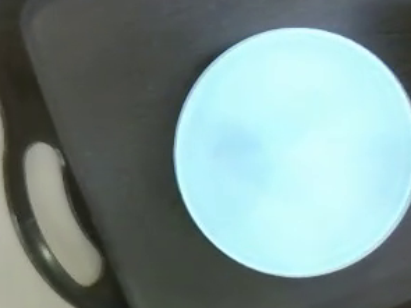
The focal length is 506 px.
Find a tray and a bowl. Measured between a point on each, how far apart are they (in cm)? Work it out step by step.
Tray: at (36, 75), depth ≈ 26.6 cm
Bowl: at (298, 152), depth ≈ 25.5 cm
Gap across the image ≈ 14.8 cm
Depth gap = 26.6 − 25.5 = 1.1 cm
Straight-line distance = √(gap across the image² + depth gap²) = √(14.8² + 1.1²) = 14.8 cm
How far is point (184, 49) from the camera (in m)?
0.271
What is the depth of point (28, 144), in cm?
27.4
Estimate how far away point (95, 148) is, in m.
0.277
